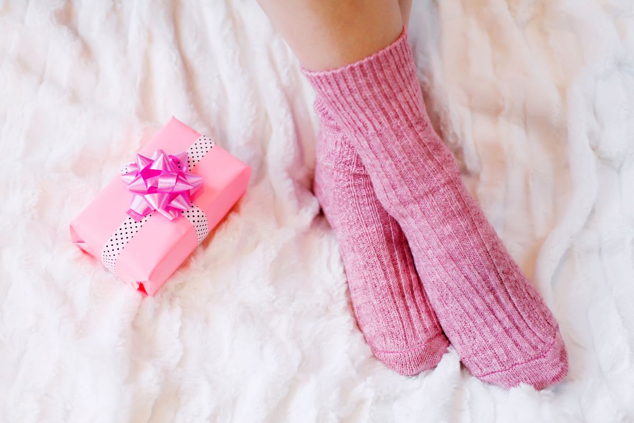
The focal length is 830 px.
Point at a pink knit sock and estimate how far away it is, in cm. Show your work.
Pixel: (443, 223)
Opposite edges: (354, 63), (537, 388)
Size in the image = sqrt((537 - 354)^2 + (388 - 63)^2) = 373 px
Actual size ≈ 33.0 cm
Distance from the camera = focal length * actual size / size in the image = 830 * 33.0 / 373 = 73.4 cm
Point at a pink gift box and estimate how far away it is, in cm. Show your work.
Pixel: (158, 229)
Opposite edges: (98, 259), (231, 155)
Size in the image = sqrt((231 - 98)^2 + (259 - 155)^2) = 169 px
Actual size ≈ 15.5 cm
Distance from the camera = focal length * actual size / size in the image = 830 * 15.5 / 169 = 76.1 cm
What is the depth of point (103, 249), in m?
0.755
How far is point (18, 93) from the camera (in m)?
0.838
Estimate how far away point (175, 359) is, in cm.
74.8
